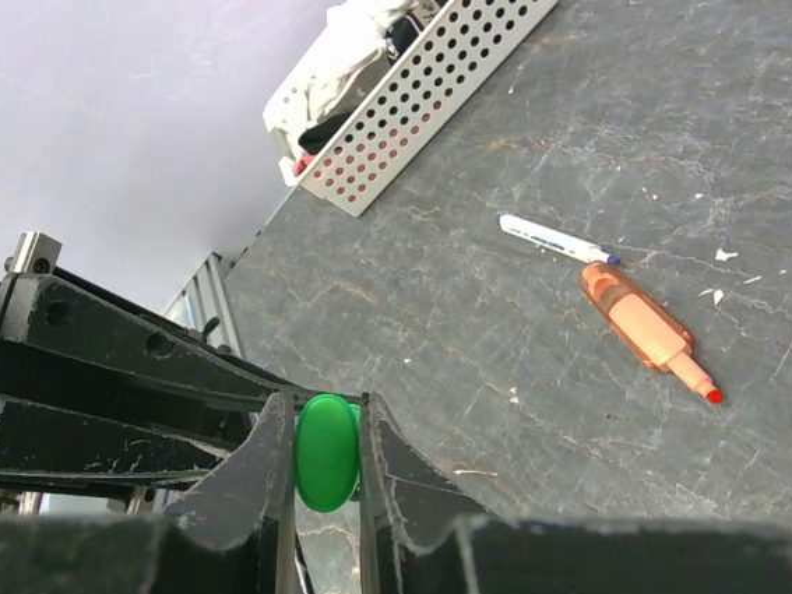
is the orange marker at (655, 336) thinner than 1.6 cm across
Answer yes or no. no
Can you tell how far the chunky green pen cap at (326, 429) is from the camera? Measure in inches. I'd say 5.2 in.
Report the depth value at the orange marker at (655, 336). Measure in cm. 32.4 cm from the camera.
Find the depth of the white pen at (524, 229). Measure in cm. Maybe 43.3 cm.
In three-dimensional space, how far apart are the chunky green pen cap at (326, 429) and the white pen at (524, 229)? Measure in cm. About 34.4 cm, straight-line.
